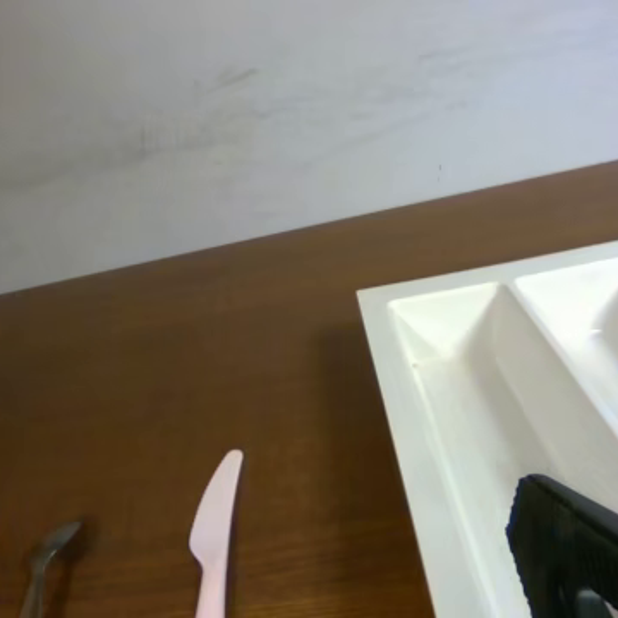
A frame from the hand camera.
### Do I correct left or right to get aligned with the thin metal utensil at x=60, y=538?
left

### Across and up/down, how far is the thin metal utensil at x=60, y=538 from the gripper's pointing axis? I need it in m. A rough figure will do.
left 0.11 m, down 0.18 m

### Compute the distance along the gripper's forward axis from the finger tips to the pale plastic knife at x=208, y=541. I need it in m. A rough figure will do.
about 0.14 m

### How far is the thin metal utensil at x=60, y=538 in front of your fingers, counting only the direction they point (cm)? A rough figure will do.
about 15 cm

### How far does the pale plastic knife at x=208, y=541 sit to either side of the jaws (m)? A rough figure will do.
left 0.02 m

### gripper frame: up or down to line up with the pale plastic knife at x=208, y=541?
down

